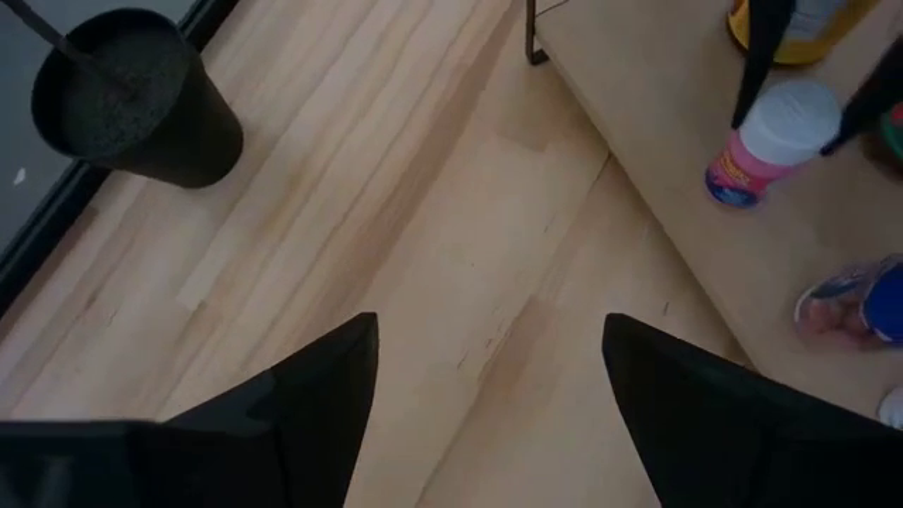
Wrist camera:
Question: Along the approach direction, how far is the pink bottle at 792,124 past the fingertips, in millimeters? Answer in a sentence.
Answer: Along where the gripper points, the separation between its tips and the pink bottle at 792,124 is 134 millimeters.

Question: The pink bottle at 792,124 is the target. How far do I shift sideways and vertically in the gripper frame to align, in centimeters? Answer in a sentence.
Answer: Aligning the claw with the pink bottle at 792,124 in the gripper's own frame takes 15 centimeters right and 4 centimeters up.

